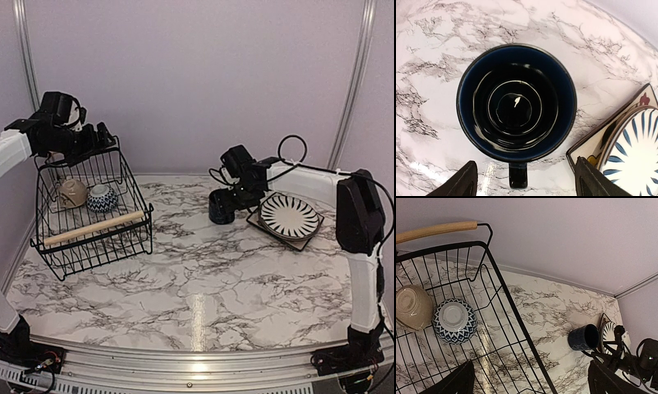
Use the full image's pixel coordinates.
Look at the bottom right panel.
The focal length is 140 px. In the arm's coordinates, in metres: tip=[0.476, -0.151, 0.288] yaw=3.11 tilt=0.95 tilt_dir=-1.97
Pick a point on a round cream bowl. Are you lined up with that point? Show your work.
Round cream bowl: at (412, 307)
Going straight down, the gripper lands at: (483, 359)
Gap right in the image ~ -0.178 m
Gap up in the image ~ 0.086 m
Image right, in the arm's axes = (cos(yaw), sin(yaw)) = (cos(3.11), sin(3.11)) = (-1.000, 0.032)
Image up, in the arm's axes = (-sin(yaw), cos(yaw)) = (-0.032, -1.000)
Move = gap right * image right + gap up * image up = -0.178 * (-1.000, 0.032) + 0.086 * (-0.032, -1.000) = (0.175, -0.092) m
Target = tip + move = (0.476, -0.151) + (0.175, -0.092) = (0.651, -0.243) m
Distance to move = sqrt(0.175**2 + (-0.092)**2) = 0.198 m
Lined up (within 0.02 m)? 0.198 >= 0.02, so no
